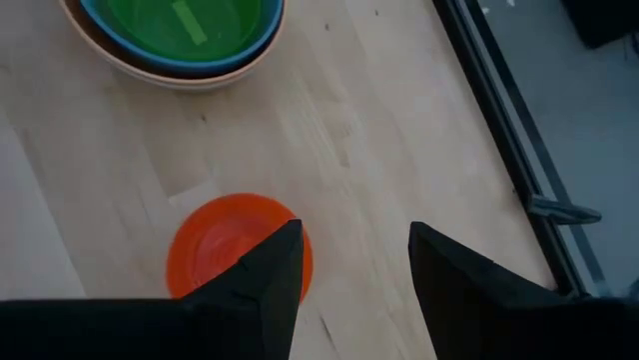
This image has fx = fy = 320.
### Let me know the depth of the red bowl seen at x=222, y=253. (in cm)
30.3 cm.

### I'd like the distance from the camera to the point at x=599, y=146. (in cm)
152.1 cm.

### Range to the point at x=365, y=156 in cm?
36.9 cm.

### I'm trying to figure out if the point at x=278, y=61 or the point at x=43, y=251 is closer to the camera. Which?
The point at x=43, y=251.

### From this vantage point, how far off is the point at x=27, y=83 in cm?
28.2 cm.

